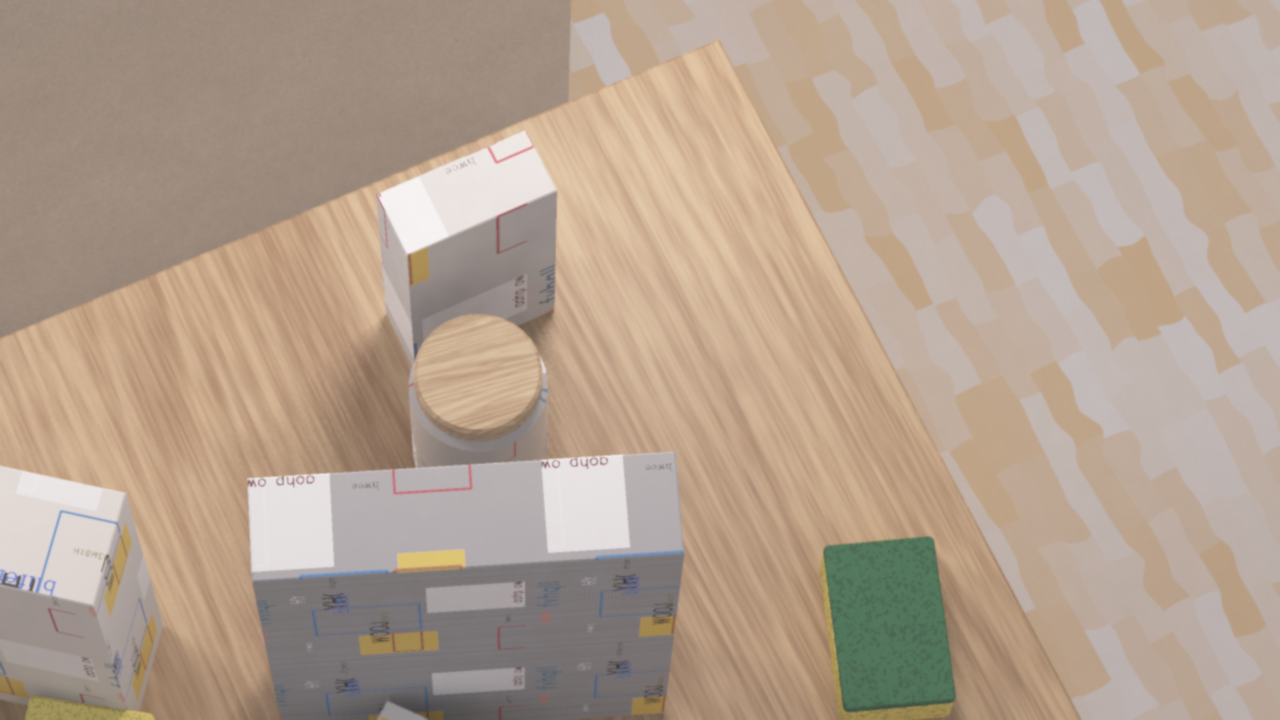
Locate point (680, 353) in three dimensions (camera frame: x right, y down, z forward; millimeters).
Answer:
(23, -4, 2147)

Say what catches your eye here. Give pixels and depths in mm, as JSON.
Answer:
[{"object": "sponge", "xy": [887, 630], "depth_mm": 2057}, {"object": "box", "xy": [471, 588], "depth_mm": 1844}]

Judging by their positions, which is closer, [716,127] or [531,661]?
[531,661]

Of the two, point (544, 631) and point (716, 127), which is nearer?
point (544, 631)

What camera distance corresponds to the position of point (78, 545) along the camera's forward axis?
1.870 m

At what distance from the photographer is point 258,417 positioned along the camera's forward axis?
212.6 cm

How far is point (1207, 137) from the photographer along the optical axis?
9.464 feet

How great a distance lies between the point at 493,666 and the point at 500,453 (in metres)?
0.122

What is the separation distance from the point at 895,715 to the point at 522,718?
200 mm

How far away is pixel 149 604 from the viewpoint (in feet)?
6.629

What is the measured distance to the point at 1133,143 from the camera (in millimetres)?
2881

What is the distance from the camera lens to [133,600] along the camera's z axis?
1.968 m

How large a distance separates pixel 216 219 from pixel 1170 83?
74.2 centimetres

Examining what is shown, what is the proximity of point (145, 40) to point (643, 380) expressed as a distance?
445mm

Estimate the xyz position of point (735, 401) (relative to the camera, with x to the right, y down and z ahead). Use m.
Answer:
(0.053, 0.023, 2.138)

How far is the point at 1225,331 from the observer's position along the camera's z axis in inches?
111.29

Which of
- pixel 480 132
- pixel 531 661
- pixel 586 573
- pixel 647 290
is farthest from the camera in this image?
pixel 480 132

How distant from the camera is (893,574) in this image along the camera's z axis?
6.786ft
